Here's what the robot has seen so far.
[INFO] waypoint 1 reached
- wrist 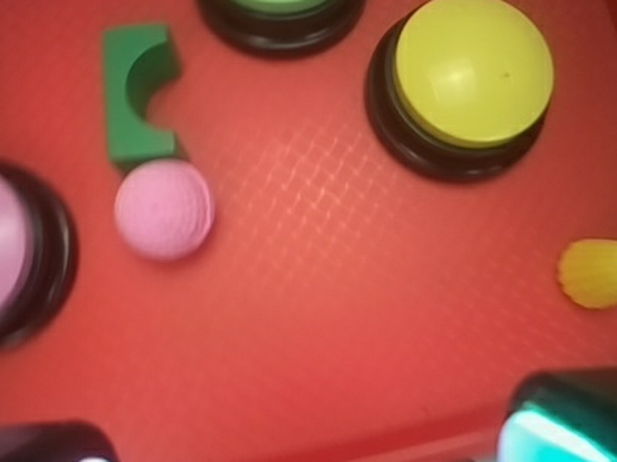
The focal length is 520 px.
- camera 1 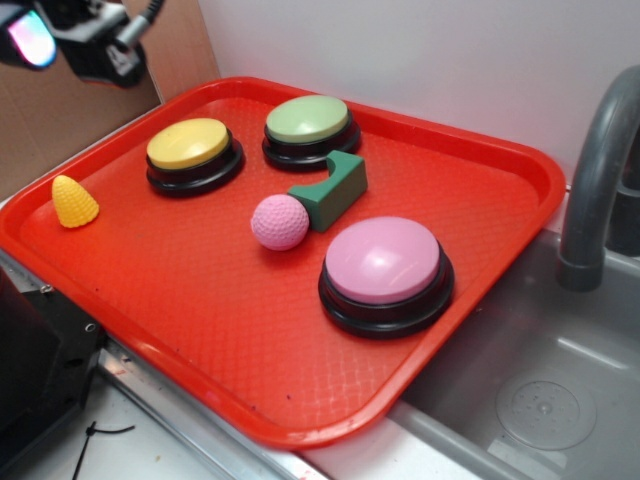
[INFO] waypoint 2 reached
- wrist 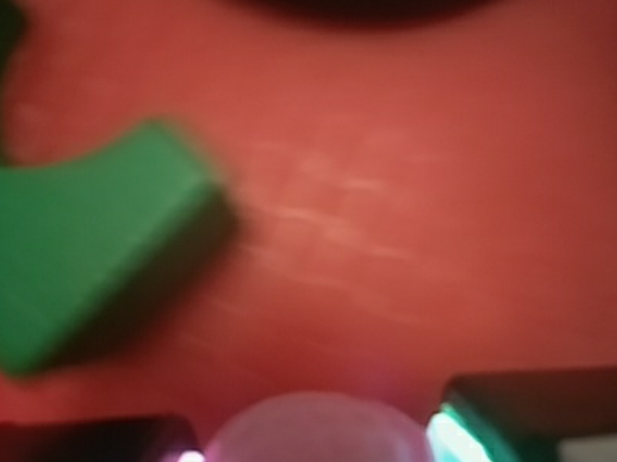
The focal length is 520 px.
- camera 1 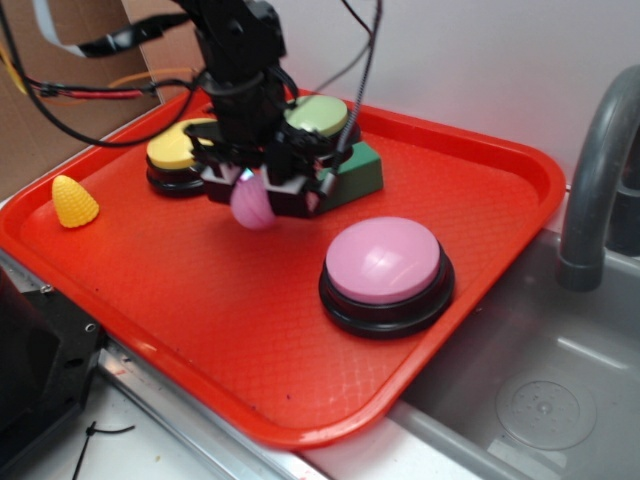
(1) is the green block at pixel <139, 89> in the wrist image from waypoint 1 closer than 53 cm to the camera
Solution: yes
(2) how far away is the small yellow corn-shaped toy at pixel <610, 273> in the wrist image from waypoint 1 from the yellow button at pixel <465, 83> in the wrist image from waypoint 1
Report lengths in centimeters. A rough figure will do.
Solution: Somewhere around 10 cm.
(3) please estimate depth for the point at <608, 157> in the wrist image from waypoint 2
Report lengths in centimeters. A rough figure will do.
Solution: 9 cm, roughly.
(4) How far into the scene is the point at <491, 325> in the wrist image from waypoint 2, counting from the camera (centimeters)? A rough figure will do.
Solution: About 9 cm from the camera.
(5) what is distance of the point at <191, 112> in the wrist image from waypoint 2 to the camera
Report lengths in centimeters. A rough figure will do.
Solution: Somewhere near 9 cm.
